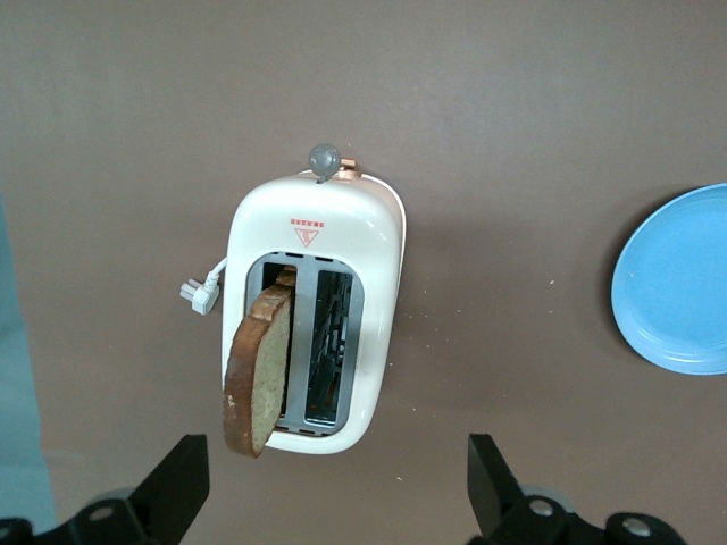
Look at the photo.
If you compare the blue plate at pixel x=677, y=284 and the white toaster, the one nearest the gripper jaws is the white toaster.
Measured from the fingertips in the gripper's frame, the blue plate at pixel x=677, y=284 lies 33.5 cm right, 2.9 cm up and 29.7 cm forward.
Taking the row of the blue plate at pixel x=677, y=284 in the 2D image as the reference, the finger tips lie below it.
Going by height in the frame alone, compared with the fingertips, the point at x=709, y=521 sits lower.
